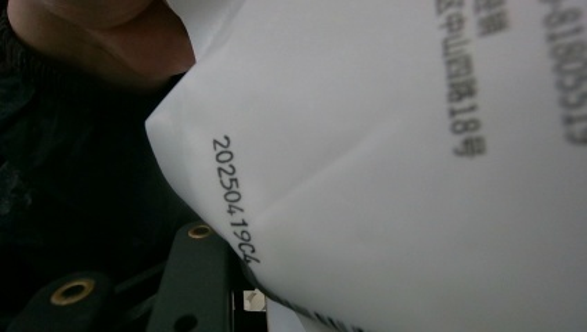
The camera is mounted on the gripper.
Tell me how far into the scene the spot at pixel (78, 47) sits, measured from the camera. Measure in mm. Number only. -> 110
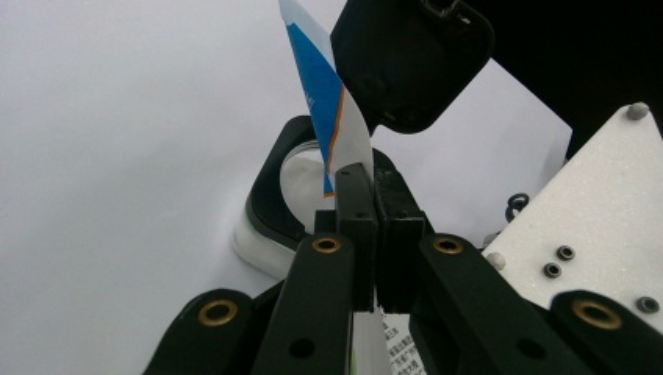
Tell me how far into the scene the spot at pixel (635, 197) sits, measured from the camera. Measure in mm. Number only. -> 102
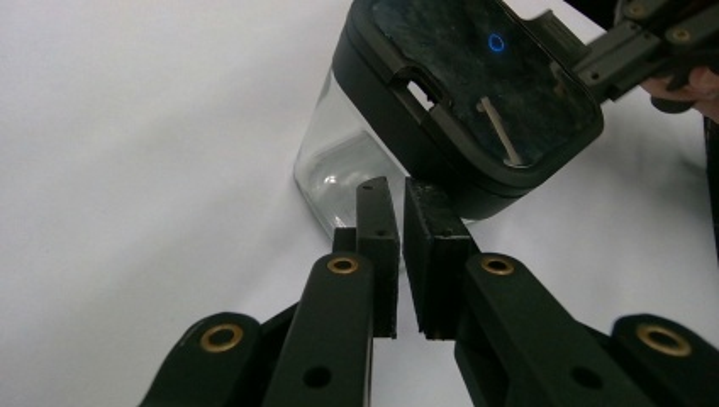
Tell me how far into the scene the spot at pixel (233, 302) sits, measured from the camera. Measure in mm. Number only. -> 134
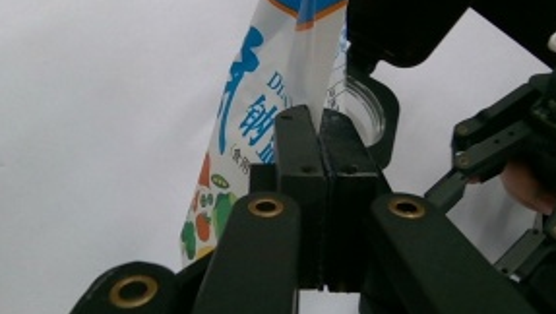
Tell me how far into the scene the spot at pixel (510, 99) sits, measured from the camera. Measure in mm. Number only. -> 259
